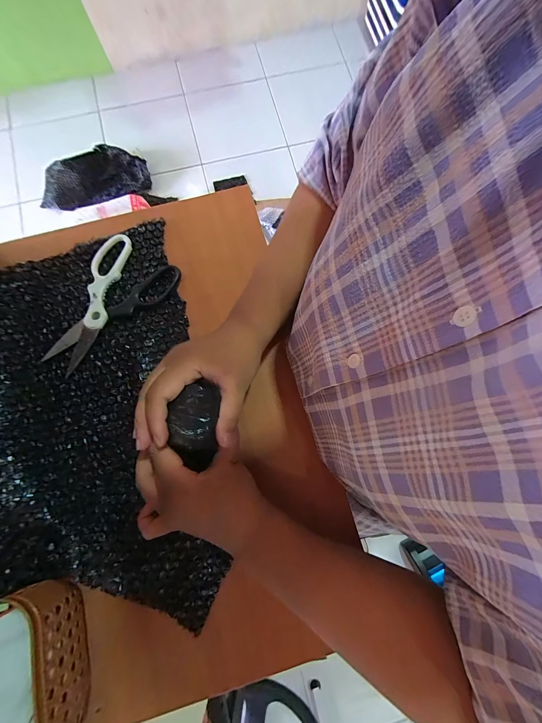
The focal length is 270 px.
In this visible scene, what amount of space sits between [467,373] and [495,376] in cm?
1.6

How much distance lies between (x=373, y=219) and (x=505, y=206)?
7.0 centimetres

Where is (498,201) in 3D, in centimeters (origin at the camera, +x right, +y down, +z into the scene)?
(11.0, -7.6, 13.1)

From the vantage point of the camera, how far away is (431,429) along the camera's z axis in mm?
163

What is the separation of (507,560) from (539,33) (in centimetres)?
24.5

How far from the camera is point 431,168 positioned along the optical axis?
157mm

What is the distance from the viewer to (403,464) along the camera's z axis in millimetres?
176

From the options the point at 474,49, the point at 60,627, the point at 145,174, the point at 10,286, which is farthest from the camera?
the point at 145,174

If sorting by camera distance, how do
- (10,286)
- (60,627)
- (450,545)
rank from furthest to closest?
(10,286) → (60,627) → (450,545)

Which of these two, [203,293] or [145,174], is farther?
[145,174]

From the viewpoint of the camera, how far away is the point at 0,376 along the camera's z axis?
0.356 metres

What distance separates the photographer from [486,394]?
136mm

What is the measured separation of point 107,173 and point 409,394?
1554 mm

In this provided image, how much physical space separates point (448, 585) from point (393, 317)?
0.213 meters

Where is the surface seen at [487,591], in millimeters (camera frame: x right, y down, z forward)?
(127, 134, 144)

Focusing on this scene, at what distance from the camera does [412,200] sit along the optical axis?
0.167 metres

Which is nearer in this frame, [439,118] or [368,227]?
[439,118]

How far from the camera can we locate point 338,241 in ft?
0.696

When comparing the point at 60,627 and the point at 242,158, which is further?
the point at 242,158

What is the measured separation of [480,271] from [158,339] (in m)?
0.341

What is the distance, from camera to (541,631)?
11.5cm

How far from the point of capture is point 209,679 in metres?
0.273

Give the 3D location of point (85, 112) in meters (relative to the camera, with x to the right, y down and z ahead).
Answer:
(-0.820, -1.107, 1.358)
